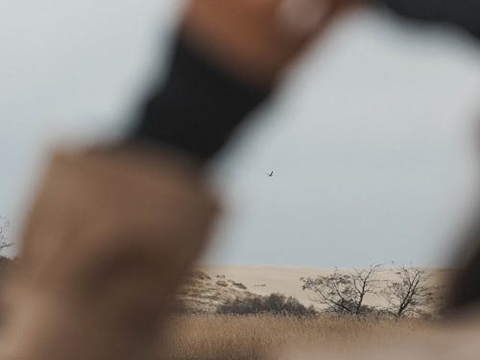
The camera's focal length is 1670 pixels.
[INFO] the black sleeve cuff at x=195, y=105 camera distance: 1.020 m.
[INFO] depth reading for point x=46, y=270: 1.023 m.
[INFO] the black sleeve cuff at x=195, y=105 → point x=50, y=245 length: 0.123 m.
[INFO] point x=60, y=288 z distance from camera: 1.011 m.
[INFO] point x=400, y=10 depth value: 1.031 m.
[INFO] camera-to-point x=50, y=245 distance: 1.022 m.
